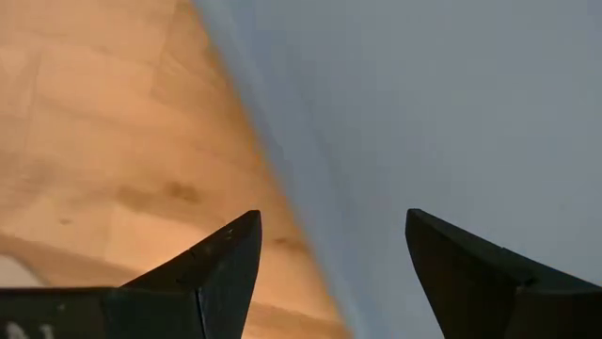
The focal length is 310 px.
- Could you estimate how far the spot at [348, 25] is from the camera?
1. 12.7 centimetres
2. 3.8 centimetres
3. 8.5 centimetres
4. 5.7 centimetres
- 1
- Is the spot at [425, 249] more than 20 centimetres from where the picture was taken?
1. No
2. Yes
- 1
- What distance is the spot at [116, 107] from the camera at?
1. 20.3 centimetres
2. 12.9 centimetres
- 2
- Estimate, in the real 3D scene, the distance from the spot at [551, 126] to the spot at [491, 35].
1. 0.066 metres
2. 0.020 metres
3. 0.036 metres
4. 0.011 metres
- 1
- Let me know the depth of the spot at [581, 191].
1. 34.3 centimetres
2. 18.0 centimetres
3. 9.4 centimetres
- 2
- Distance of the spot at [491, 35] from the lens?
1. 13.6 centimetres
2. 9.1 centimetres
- 1
